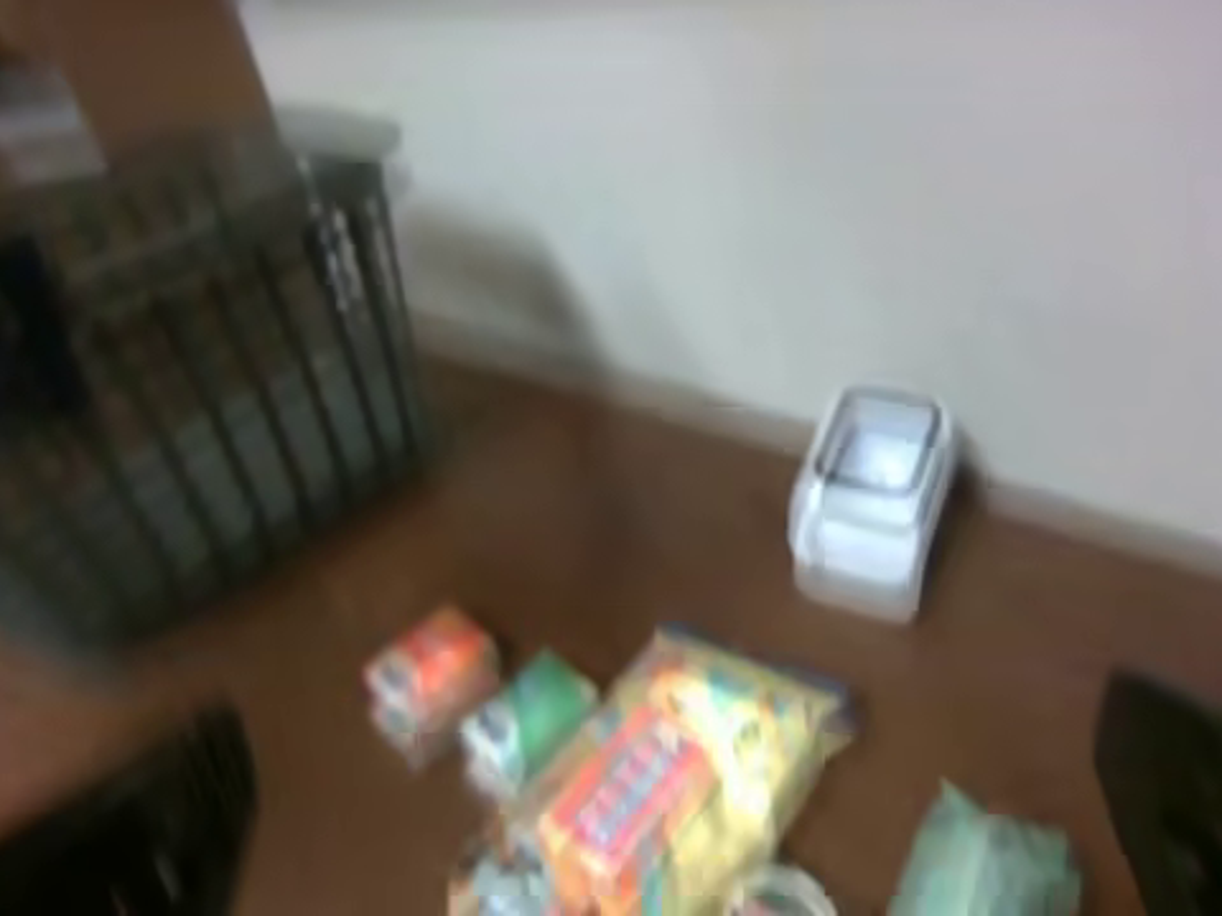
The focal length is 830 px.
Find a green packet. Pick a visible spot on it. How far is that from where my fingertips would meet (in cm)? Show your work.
Where the fingertips would meet: pixel (652, 757), depth ~ 9.5 cm
Green packet: pixel (994, 863), depth ~ 37.8 cm
Ahead = object depth - fingertip depth = 37.8 - 9.5 = 28.3 cm
Right of the fingertips ~ 15.7 cm
Down from the fingertips ~ 15.4 cm
Straight-line distance = sqrt(ahead**2 + right**2 + down**2) = sqrt(28.3**2 + 15.7**2 + 15.4**2) = 35.8 cm
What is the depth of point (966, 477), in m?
0.660
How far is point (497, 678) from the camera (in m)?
0.546
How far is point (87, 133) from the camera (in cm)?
31.6
